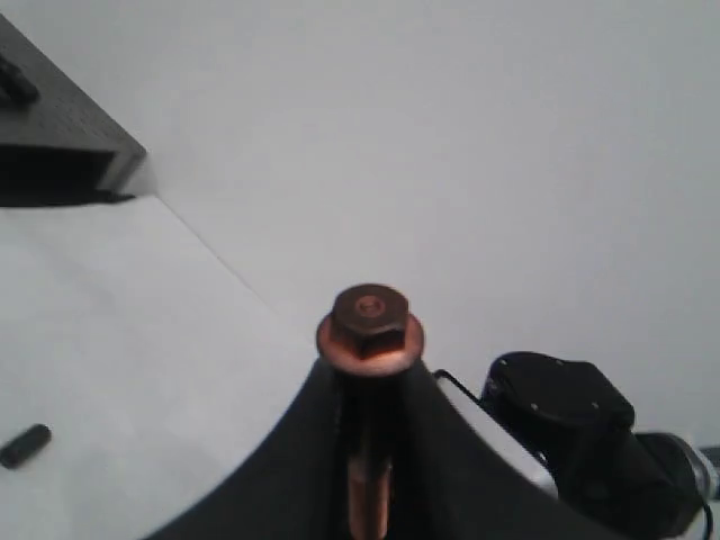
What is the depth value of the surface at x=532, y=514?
0.064 m, roughly.
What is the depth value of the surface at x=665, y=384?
0.696 m, roughly.
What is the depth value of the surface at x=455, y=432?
0.084 m, roughly.
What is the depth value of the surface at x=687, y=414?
0.690 m, roughly.
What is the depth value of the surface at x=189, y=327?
0.707 m, roughly.
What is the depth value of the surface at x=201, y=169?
0.883 m, roughly.
